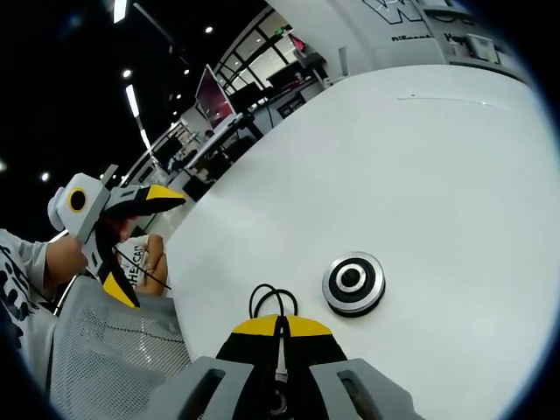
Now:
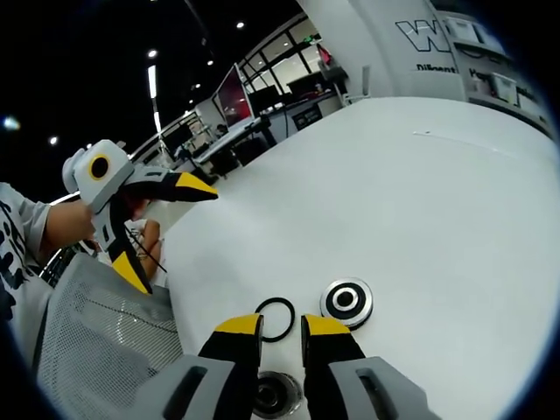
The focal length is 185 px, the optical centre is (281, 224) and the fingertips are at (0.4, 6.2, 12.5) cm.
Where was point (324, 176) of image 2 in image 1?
[312, 156]
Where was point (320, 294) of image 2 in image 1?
[322, 277]
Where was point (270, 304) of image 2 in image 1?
[271, 297]
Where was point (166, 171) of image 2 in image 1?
[138, 187]
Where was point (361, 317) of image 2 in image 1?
[373, 297]
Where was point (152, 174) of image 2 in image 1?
[127, 194]
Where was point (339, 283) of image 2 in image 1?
[342, 261]
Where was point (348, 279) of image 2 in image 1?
[351, 254]
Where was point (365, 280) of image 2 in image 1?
[371, 253]
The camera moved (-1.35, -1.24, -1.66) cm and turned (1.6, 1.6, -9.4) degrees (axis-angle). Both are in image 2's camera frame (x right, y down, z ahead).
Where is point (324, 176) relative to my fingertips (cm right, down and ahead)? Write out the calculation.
Match in image 1: (312, 156)
Lens distortion: small
Corrected for the turn = (312, 156) rotated by (-1.6, -1.6, 9.4) degrees = (317, 168)
Parallax in y = 168 - 176 = -8 px, too small to triangulate
Depth by eye ≈ 31.9 cm
Right of the camera ≈ 7.7 cm
Down from the camera ≈ -8.7 cm
Offset = (right, down, depth) - fingertips = (7.7, -8.7, 31.9) - (0.4, 6.2, 12.5) = (7.3, -14.9, 19.4) cm
Between the fingers? no
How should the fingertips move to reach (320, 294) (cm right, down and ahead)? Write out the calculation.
Match in image 1: (322, 277)
Lens distortion: small
Corrected for the turn = (322, 277) rotated by (-1.6, -1.6, 9.4) degrees = (307, 288)
Parallax in x = 307 - 320 = -13 px
Pixels from centre = 307 - 281 = 26 px
Depth = (focal length * move right - pixels from centre * move ahead) / parallax = (185 * (-1.35) - 26 * (-1.66)) / (-13) = (-249.75 - (-43.16)) / (-13) = -206.59 / (-13) = 15.9 cm
Right of the camera ≈ 3.6 cm
Down from the camera ≈ 6.4 cm
Offset = (right, down, depth) - fingertips = (3.6, 6.4, 15.9) - (0.4, 6.2, 12.5) = (3.2, 0.2, 3.4) cm
Between the fingers? no
